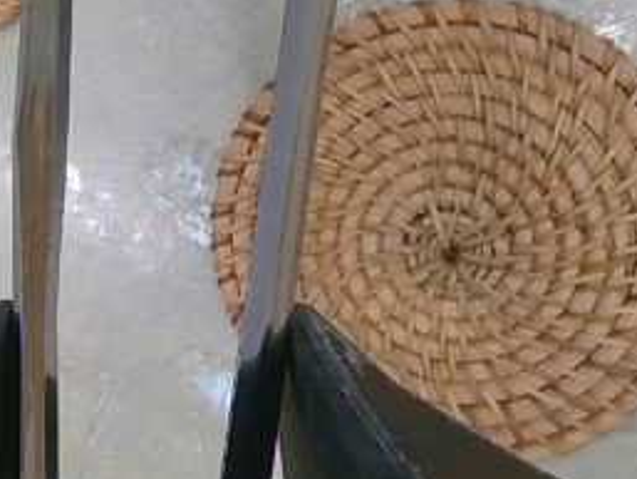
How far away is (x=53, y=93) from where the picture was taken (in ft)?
0.78

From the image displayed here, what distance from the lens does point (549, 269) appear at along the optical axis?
0.725 ft

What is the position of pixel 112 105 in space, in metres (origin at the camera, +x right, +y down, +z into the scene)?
(-0.051, -0.033, 0.236)

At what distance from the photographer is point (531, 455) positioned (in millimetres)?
230

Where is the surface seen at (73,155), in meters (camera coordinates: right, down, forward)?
(-0.062, -0.021, 0.240)

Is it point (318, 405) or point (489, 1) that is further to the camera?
point (489, 1)

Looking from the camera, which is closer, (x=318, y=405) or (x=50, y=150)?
(x=318, y=405)

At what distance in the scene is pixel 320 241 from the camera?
0.23m

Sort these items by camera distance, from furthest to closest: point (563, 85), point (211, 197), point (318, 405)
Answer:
point (211, 197), point (563, 85), point (318, 405)

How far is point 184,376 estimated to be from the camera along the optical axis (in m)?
0.25

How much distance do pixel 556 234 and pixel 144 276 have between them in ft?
0.32

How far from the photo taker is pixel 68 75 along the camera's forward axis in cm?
23.6

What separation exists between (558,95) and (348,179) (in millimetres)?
48

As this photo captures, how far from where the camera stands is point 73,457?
256mm

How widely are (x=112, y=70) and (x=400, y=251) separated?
8.1 centimetres

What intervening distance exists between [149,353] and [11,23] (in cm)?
9.1

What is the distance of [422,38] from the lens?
0.22 m

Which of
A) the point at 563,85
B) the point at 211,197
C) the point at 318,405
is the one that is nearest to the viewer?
the point at 318,405

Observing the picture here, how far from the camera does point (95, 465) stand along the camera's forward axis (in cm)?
25.5

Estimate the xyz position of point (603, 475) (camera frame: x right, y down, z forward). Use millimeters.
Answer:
(62, 52, 231)

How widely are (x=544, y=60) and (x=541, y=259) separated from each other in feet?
0.14

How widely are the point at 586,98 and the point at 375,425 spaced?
0.13 metres

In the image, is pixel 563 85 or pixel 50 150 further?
pixel 50 150
